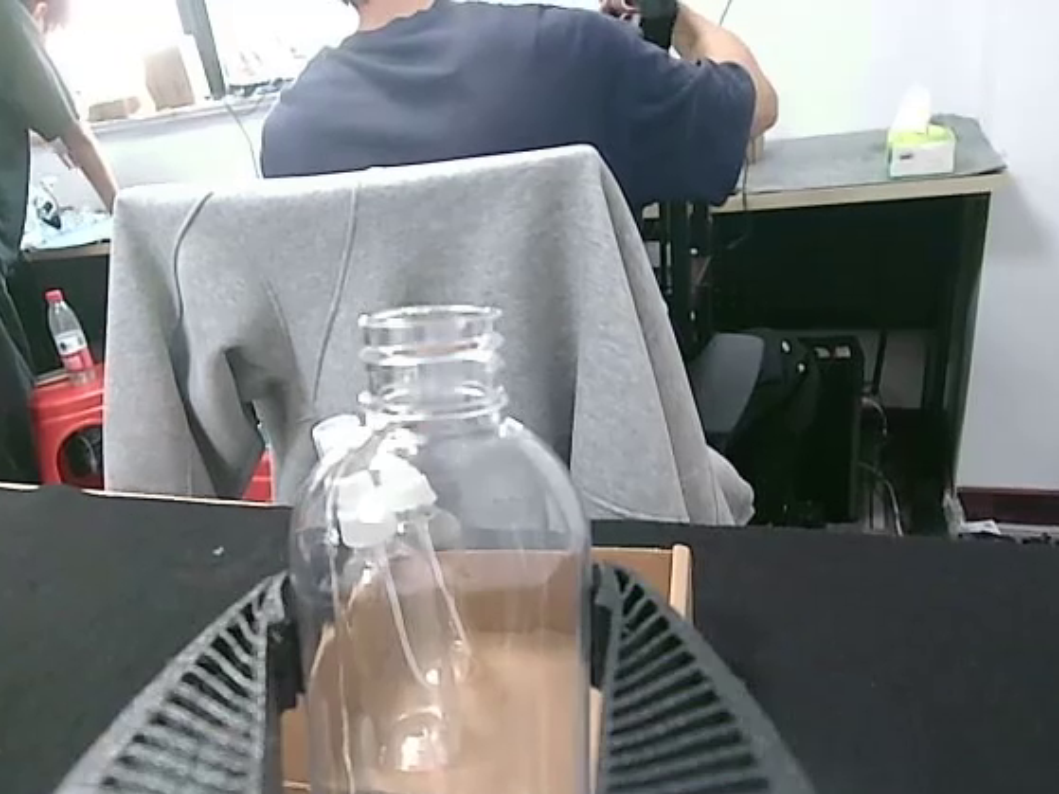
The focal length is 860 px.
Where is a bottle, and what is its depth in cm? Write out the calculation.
Location: (63, 321)
Endpoints: (51, 290), (85, 382)
Size in pixels = sqrt((85 - 51)^2 + (382 - 290)^2) = 98 px
Actual size: about 15.0 cm
Depth = focal length * actual size / size in pixels = 860 * 15.0 / 98 = 131.6 cm
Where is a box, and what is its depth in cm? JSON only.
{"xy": [656, 563], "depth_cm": 37.8}
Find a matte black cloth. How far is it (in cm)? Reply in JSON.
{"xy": [914, 664], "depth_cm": 34.7}
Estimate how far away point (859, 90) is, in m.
1.262
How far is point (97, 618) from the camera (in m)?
0.473
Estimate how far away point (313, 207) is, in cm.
61.8
